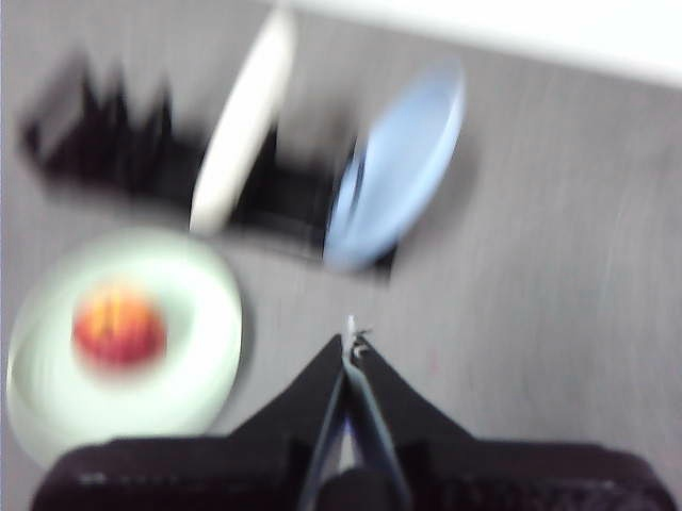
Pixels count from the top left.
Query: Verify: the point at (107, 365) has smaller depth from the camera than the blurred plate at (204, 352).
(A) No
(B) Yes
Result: B
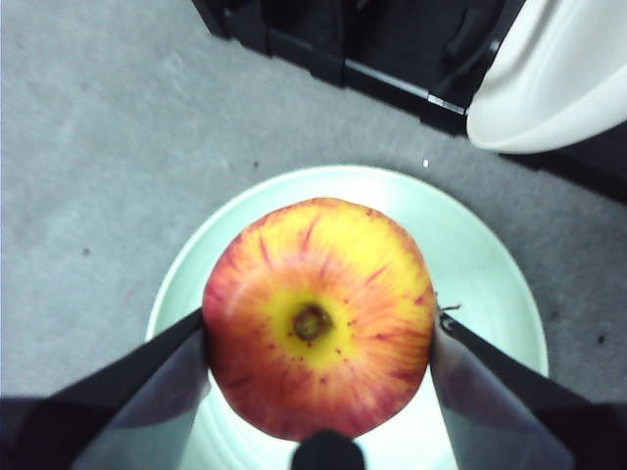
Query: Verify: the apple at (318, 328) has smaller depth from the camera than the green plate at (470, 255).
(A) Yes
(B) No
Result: A
